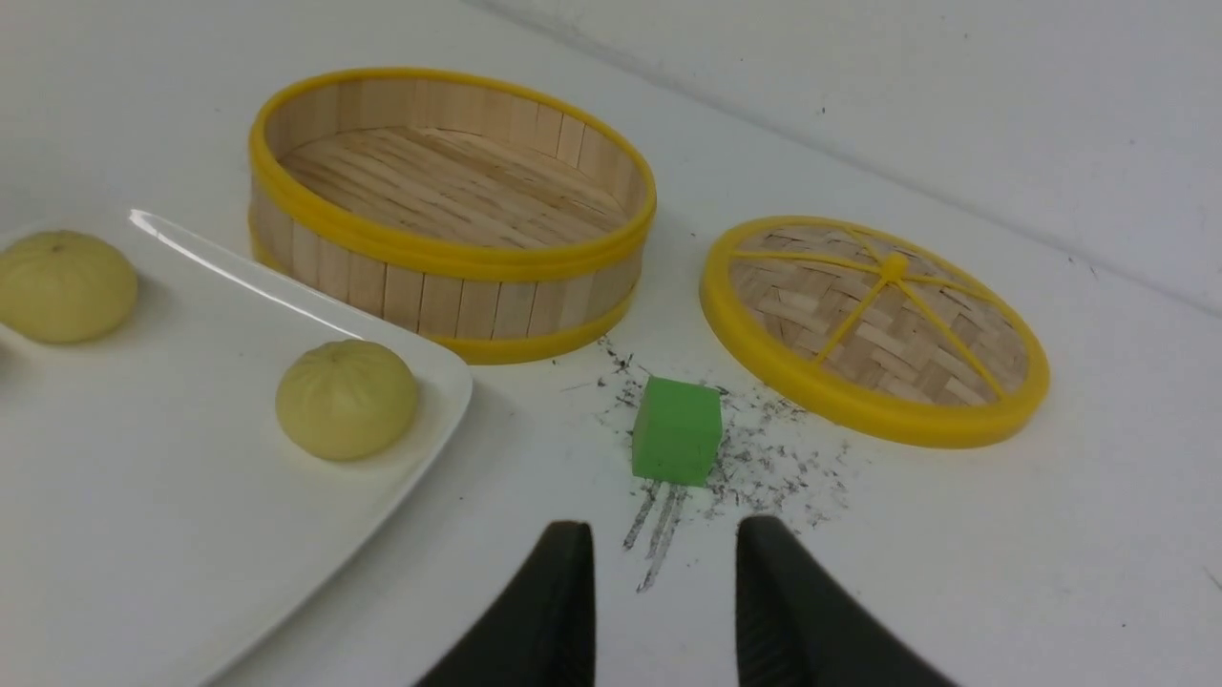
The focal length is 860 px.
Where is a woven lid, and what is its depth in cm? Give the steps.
Position in the image: (880, 337)
Opposite edges: (709, 258), (1036, 406)
Apparent size = sqrt((1036 - 709)**2 + (406 - 258)**2) = 359 px
Actual size ~ 20.8 cm
Distance = focal length * actual size / apparent size = 860 * 20.8 / 359 = 49.8 cm
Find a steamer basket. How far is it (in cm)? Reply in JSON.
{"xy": [455, 198], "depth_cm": 51.8}
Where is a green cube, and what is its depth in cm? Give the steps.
Position in the image: (676, 432)
Opposite edges: (668, 481), (687, 383)
Apparent size = sqrt((687 - 668)**2 + (481 - 383)**2) = 100 px
Actual size ~ 4.6 cm
Distance = focal length * actual size / apparent size = 860 * 4.6 / 100 = 39.6 cm
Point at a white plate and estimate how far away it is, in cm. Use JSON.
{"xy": [179, 526], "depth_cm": 32.4}
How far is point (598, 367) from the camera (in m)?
0.463
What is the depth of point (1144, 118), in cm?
65.6
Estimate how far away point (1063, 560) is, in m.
0.422
